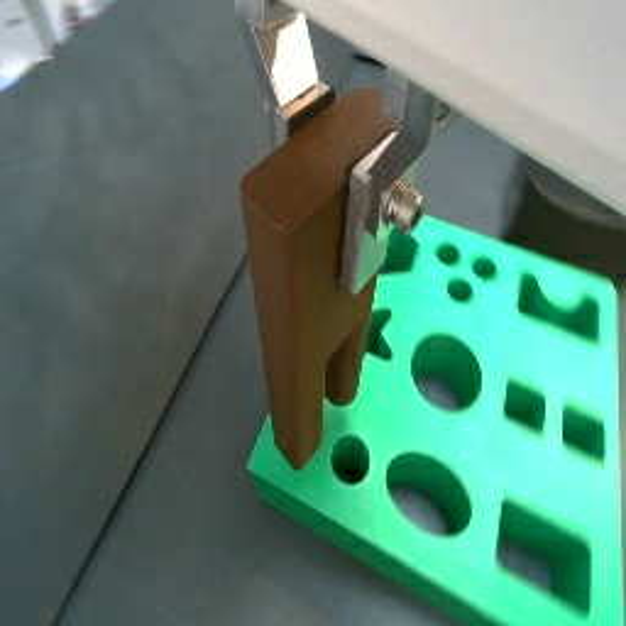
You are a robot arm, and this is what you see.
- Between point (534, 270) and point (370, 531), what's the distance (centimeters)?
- 22.8 cm
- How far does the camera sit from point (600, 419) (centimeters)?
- 27.3 cm
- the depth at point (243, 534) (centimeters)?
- 29.4 cm
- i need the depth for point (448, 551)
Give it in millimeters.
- 238 mm
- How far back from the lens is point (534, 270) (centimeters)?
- 33.5 cm
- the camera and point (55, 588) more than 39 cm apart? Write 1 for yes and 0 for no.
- 0
